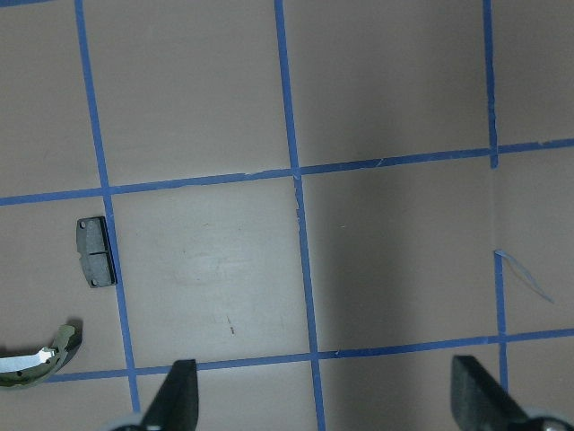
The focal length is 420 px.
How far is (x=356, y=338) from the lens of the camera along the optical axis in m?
0.536

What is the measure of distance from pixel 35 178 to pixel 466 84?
1.786 ft

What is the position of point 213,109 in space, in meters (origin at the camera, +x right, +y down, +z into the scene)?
(-0.092, -0.132, 0.509)

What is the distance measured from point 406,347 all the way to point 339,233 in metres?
0.171

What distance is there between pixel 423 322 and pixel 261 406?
23.9cm

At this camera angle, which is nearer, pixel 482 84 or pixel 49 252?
pixel 482 84

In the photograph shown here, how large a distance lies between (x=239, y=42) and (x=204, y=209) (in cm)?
20.6

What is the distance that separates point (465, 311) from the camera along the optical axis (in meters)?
0.529

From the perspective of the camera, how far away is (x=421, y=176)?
1.681 ft

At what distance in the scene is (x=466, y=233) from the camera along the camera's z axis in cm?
51.8

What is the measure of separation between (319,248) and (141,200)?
0.762ft

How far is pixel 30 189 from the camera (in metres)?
0.524

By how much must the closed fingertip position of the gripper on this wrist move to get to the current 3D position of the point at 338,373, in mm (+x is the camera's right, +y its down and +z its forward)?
(52, 145, 382)

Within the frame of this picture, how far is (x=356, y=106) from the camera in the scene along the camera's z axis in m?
0.505

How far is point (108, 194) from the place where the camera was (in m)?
0.523

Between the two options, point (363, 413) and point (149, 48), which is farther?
point (363, 413)

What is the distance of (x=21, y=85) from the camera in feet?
1.675

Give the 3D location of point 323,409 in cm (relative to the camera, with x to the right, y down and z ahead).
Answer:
(4.5, 25.4, 54.8)

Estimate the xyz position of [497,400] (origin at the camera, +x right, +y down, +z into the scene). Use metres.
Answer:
(0.057, 0.051, 0.115)

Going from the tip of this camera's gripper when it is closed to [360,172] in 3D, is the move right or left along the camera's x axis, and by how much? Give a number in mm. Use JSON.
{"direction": "right", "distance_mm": 75}

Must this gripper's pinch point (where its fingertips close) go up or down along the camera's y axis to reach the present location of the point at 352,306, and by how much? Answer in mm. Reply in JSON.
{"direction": "down", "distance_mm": 57}

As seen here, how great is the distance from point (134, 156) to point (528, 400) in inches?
23.39

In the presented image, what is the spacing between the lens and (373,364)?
0.539 m

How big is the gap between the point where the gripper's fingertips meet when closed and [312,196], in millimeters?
368
